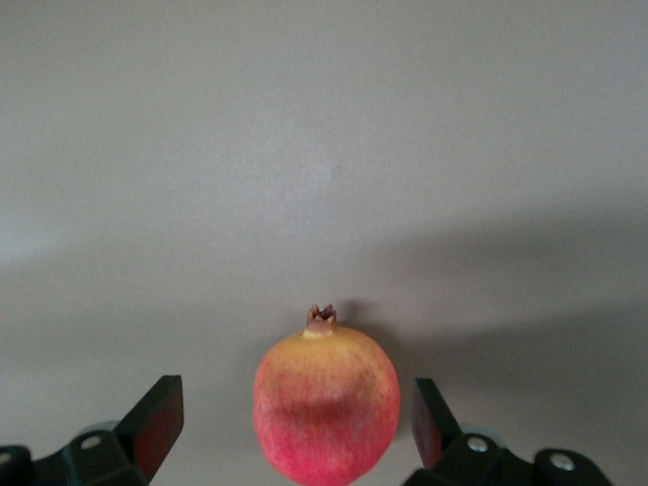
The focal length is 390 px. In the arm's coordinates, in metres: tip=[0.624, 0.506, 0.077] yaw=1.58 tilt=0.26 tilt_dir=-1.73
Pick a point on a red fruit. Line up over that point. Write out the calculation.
Red fruit: pixel (326, 418)
Going straight down, the gripper lands at: (310, 374)
Gap right in the image ≈ 0.009 m
Gap up in the image ≈ -0.018 m
Image right, in the arm's axes = (cos(yaw), sin(yaw)) = (cos(1.58), sin(1.58)) = (-0.009, 1.000)
Image up, in the arm's axes = (-sin(yaw), cos(yaw)) = (-1.000, -0.009)
Move = gap right * image right + gap up * image up = 0.009 * (-0.009, 1.000) + (-0.018) * (-1.000, -0.009) = (0.018, 0.009) m
Target = tip + move = (0.624, 0.506) + (0.018, 0.009) = (0.642, 0.515) m
Distance to move = sqrt(0.018^2 + 0.009^2) = 0.02012 m
Lined up already (within 0.02 m)? 0.02012 >= 0.02, so no
